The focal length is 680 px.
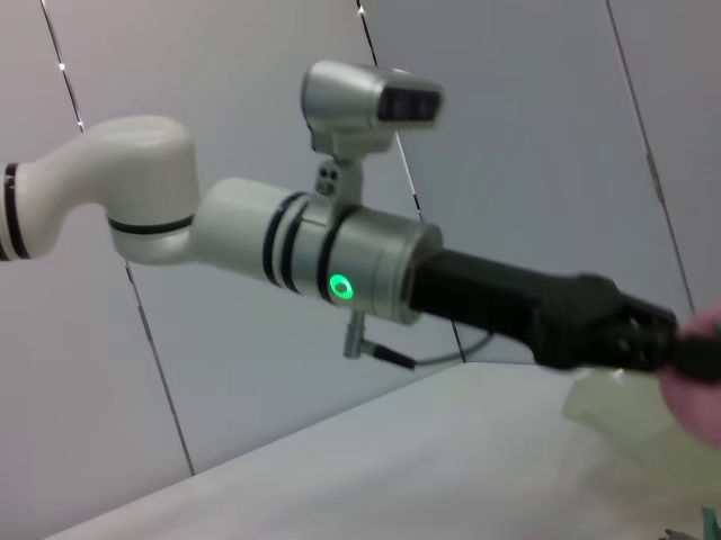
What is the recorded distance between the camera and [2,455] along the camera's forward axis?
75.1 cm

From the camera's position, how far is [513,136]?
76.5cm

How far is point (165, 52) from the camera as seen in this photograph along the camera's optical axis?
85.3cm

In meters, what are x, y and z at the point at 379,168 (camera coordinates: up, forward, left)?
(0.146, 0.956, -0.016)

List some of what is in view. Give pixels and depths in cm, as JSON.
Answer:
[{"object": "plate", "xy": [631, 422], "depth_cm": 50.2}]

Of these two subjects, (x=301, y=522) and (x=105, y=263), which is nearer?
(x=301, y=522)

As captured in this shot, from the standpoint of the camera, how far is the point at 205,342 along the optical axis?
84.3cm

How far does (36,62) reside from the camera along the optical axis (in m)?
0.795

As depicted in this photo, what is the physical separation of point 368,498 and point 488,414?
0.189 metres

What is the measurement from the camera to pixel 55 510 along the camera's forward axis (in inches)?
30.17

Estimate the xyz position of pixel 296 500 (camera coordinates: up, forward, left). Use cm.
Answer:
(-20.5, 61.5, 6.4)

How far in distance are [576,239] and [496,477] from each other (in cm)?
29.9

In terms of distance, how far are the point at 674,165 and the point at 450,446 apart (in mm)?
321

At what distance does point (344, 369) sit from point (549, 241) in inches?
12.67

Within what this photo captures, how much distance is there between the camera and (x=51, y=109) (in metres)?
0.796

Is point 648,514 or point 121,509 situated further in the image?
point 121,509

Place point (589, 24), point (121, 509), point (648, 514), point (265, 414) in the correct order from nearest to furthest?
point (648, 514)
point (589, 24)
point (121, 509)
point (265, 414)

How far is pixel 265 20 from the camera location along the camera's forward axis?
908mm
